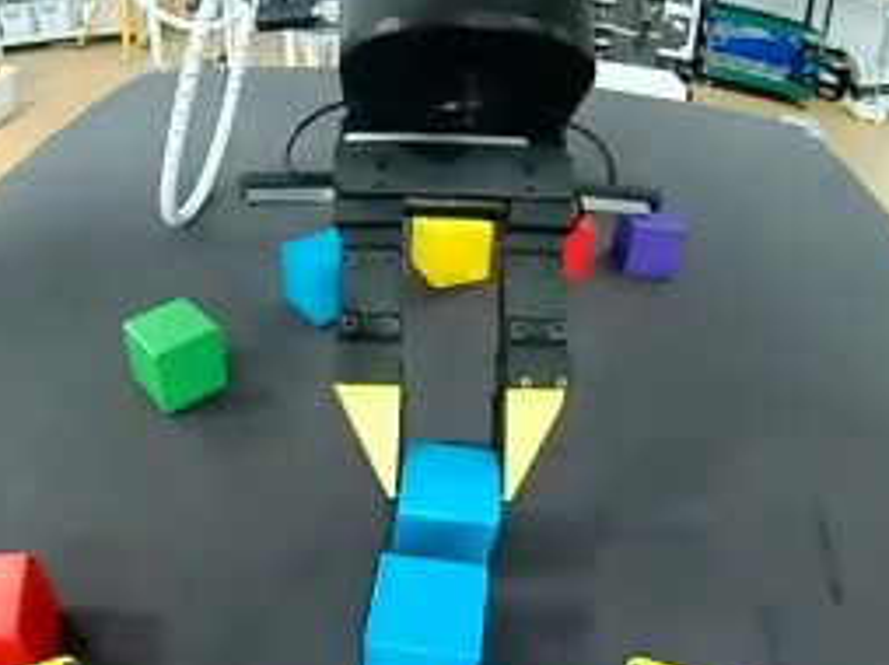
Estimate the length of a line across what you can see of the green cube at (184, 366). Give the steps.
Physical span: about 4.3 cm
Opposite edges: (155, 308), (202, 402)
Span in the image = sqrt((202 - 155)^2 + (402 - 308)^2) = 105 px
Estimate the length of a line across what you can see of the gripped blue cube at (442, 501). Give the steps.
Physical span: about 2.9 cm
Opposite edges: (401, 497), (498, 508)
Span in the image = sqrt((498 - 401)^2 + (508 - 497)^2) = 98 px
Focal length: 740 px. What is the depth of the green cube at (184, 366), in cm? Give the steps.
Distance = focal length * physical span / span in the image = 740 * 4.3 / 105 = 30.3 cm
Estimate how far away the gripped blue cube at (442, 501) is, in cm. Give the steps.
Distance = focal length * physical span / span in the image = 740 * 2.9 / 98 = 21.9 cm
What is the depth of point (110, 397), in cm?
29.8
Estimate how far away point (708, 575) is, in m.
0.230
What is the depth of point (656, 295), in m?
0.360
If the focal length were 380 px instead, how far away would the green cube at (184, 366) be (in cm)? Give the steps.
Distance = focal length * physical span / span in the image = 380 * 4.3 / 105 = 15.6 cm
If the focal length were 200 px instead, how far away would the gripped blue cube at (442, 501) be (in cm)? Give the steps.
Distance = focal length * physical span / span in the image = 200 * 2.9 / 98 = 5.9 cm
